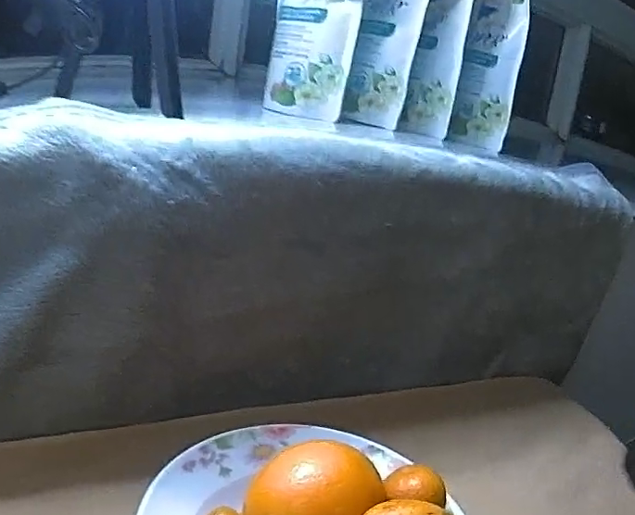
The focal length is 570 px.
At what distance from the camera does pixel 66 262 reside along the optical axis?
26.1cm

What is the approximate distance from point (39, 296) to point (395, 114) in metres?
0.37

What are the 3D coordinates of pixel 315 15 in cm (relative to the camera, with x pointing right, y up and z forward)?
(0.5, 21.6, 47.2)

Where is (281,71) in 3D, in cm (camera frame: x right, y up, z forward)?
(-2.8, 17.3, 50.6)

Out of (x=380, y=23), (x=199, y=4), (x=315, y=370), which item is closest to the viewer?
(x=315, y=370)

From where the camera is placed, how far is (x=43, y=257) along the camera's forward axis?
25.7cm

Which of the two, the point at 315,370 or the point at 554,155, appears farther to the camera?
the point at 554,155

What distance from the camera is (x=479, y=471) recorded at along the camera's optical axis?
0.36 m

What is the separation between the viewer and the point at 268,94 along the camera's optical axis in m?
0.53

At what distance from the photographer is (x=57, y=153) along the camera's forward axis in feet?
0.84

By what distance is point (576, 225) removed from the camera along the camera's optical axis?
0.42 metres

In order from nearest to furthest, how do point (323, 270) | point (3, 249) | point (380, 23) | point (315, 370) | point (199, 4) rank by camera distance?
point (3, 249) < point (323, 270) < point (315, 370) < point (380, 23) < point (199, 4)

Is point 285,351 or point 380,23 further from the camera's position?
point 380,23

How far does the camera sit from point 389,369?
0.40 m

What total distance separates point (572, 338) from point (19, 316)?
0.45 m

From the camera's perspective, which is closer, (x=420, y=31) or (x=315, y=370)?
(x=315, y=370)

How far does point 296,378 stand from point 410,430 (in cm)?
9.1

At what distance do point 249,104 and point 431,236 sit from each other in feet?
0.89

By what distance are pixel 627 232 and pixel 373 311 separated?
26.0cm

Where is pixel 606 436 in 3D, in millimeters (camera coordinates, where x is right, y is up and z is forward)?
(256, -137, 433)

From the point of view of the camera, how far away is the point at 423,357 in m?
0.41

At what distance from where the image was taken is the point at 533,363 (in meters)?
0.48

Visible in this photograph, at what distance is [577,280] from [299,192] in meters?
0.27
